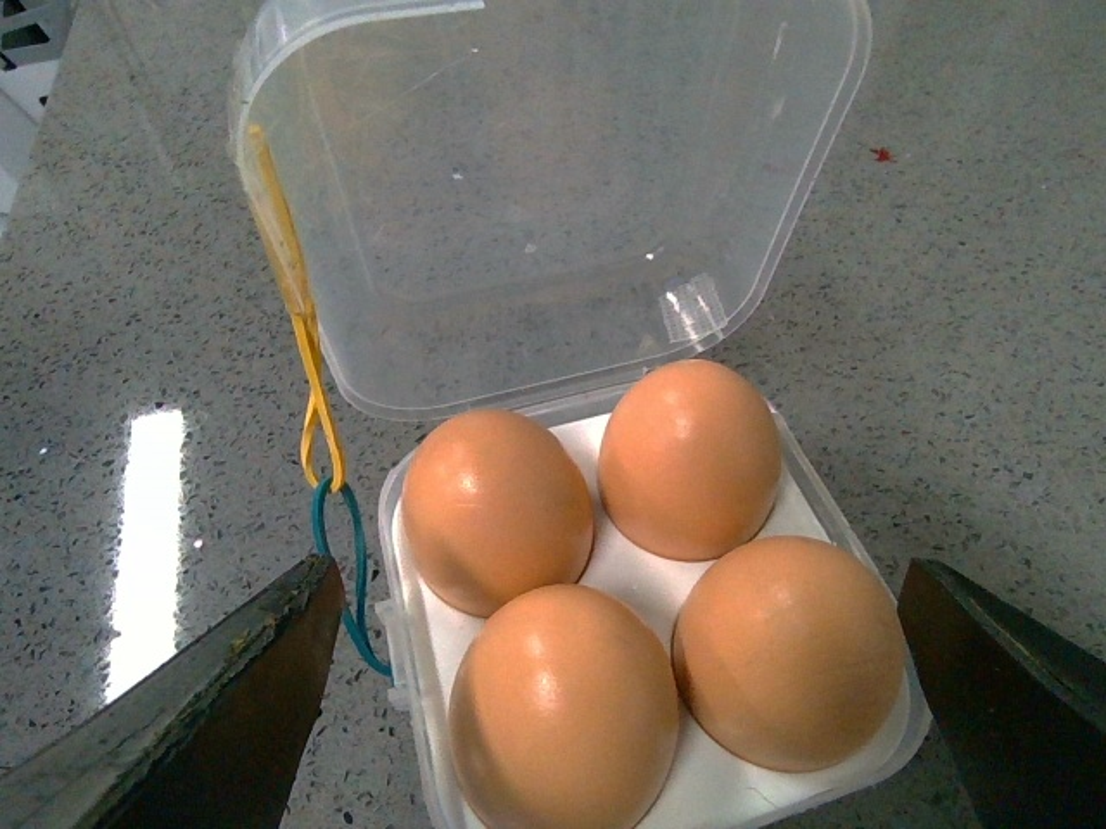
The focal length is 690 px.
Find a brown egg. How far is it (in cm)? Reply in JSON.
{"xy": [788, 648], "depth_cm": 11.7}
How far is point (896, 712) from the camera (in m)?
0.13
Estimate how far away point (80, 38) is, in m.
0.41
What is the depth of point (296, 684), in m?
0.09
